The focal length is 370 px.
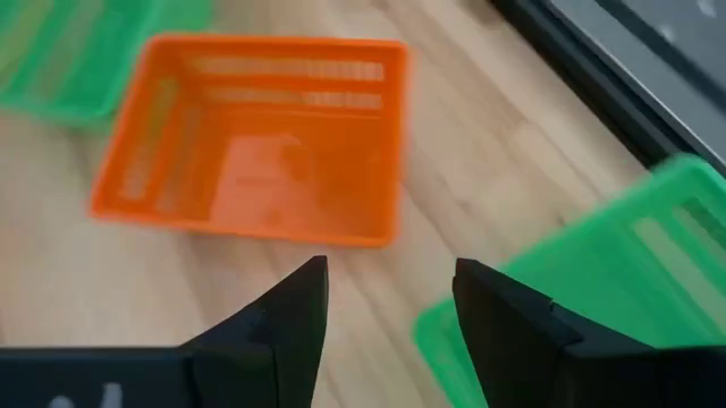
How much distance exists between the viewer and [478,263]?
9.9 cm

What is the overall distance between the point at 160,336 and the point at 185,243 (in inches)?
2.23

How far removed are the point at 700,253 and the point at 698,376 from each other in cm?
22.9

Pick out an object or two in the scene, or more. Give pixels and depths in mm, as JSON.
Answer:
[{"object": "green basket", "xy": [590, 282], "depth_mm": 206}]

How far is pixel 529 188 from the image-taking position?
231mm

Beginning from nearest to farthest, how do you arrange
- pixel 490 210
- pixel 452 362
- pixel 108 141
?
pixel 452 362 → pixel 490 210 → pixel 108 141

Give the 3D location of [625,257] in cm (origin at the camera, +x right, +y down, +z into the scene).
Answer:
(15.1, 3.0, 20.8)

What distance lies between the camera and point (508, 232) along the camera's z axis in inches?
8.76

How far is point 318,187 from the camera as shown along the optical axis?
0.240 metres

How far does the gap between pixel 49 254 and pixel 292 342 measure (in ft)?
0.846

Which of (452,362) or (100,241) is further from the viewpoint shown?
(100,241)

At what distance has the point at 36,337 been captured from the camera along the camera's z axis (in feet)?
0.726

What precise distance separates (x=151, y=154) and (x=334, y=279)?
12.8cm

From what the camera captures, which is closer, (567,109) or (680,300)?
(680,300)

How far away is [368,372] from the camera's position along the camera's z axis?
0.662ft

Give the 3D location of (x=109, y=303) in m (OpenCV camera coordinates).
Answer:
(-0.155, 0.060, 0.225)

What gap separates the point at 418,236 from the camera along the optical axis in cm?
22.5

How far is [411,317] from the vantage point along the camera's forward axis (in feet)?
0.688
